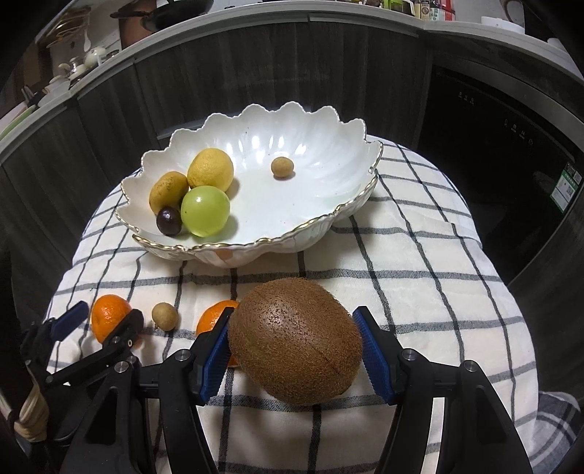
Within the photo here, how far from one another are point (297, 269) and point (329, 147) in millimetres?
172

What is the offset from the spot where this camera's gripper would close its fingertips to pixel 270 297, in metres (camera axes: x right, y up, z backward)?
(-0.011, 0.017, 0.038)

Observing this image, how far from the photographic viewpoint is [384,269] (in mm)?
187

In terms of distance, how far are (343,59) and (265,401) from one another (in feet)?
2.641

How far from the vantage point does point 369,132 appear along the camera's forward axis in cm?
70.9

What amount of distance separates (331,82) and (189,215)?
0.669 m

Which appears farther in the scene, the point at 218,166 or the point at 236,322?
the point at 218,166

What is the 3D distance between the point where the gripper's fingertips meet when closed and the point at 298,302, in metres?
0.043

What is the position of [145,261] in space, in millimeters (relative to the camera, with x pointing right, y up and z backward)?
(-163, -12, -206)

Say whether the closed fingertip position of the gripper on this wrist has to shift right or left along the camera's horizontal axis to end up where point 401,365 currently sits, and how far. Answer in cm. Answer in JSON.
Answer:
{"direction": "right", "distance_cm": 3.7}

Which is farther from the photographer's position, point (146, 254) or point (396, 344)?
point (146, 254)

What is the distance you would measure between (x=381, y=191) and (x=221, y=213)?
18.6 centimetres

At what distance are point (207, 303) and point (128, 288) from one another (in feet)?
0.330

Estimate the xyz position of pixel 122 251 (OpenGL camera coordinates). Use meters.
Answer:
(-0.214, 0.000, -0.218)

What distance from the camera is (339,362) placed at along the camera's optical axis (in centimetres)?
7.5

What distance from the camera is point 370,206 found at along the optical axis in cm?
23.9

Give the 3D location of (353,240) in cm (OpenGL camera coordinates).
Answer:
(5.5, 1.0, -21.0)

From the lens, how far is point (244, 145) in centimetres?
31.0

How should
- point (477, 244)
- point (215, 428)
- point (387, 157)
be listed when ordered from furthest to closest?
1. point (387, 157)
2. point (477, 244)
3. point (215, 428)

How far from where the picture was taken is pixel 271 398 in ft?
0.419

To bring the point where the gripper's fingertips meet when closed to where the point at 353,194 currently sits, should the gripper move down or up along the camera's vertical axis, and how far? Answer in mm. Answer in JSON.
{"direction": "up", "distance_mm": 86}

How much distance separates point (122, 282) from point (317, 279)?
20.6 cm

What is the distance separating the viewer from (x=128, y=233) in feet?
0.773

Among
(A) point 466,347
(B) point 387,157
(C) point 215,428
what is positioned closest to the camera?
(C) point 215,428

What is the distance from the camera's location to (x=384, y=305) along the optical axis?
167 mm

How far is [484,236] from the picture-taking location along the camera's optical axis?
43.1cm

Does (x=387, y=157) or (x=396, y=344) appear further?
(x=387, y=157)
